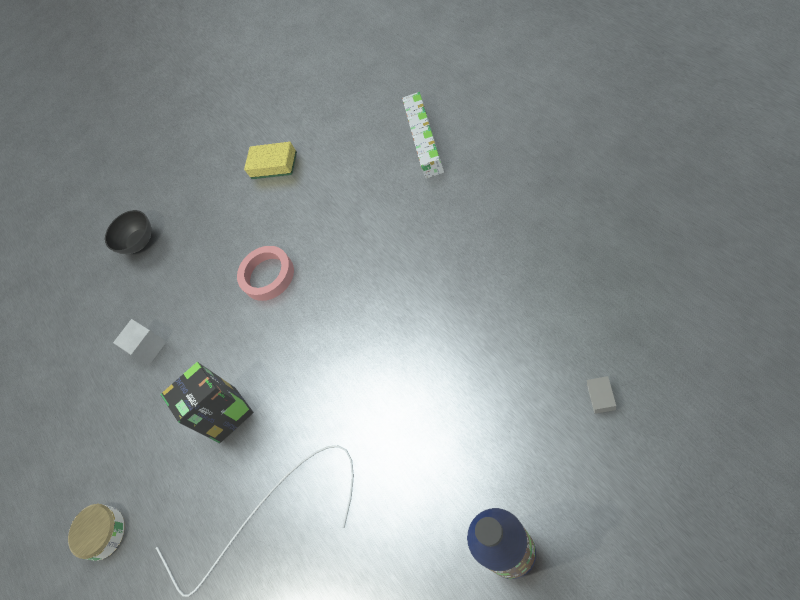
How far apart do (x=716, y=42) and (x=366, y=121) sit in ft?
2.221

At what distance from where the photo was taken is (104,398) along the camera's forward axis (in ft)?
3.907

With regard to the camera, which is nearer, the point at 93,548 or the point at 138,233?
the point at 93,548

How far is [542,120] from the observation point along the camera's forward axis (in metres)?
1.205

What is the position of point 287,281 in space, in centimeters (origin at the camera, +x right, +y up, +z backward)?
(-20.8, 3.4, -118.5)

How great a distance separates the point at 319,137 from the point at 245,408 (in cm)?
60.0

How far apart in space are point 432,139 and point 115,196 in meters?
0.742

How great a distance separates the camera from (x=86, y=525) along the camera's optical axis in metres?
1.040

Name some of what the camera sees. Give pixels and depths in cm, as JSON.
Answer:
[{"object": "can", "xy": [96, 532], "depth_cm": 102.9}]

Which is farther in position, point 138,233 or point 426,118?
point 138,233

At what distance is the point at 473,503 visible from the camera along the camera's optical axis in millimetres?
923

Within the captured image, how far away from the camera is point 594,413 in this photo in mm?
933

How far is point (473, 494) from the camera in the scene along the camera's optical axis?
92.9 centimetres

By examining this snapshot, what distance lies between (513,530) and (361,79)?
39.88 inches

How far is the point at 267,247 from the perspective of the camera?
47.92 inches

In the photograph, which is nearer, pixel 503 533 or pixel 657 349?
pixel 503 533

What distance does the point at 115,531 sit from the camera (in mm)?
1032

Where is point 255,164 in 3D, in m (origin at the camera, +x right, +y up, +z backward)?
(-0.296, 0.278, -1.314)
